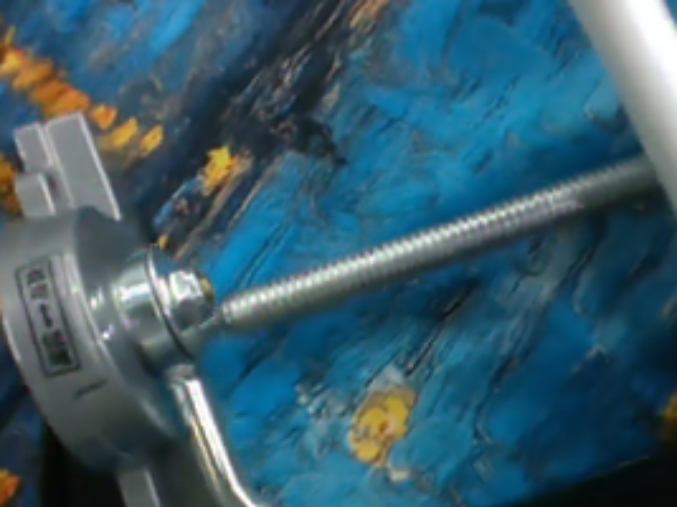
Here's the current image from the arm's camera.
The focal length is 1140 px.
What's the camera depth reading for the threaded rod @ <424, 252> (inches)?
=> About 13.5 inches
Estimate the distance from the camera to pixel <394, 493>. I need it in inches.
=> About 13.9 inches
Checking: how far is pixel <57, 8> from my camera right now (inches)?
=> About 15.5 inches
So is pixel <3, 310> further from the camera than 9 inches, would you say? (yes/no)
=> Yes
What distance separates pixel <122, 358> from the camera (inches)?
=> About 11.5 inches
Give an estimate of the distance between the threaded rod @ <424, 252> and pixel <394, 493>. I need it in inches.
=> About 3.0 inches
Depth estimate for pixel <647, 247>, please. I need it in inches.
=> About 14.0 inches
dist pixel <57, 8> to pixel <521, 417> (inches)?
=> About 8.1 inches
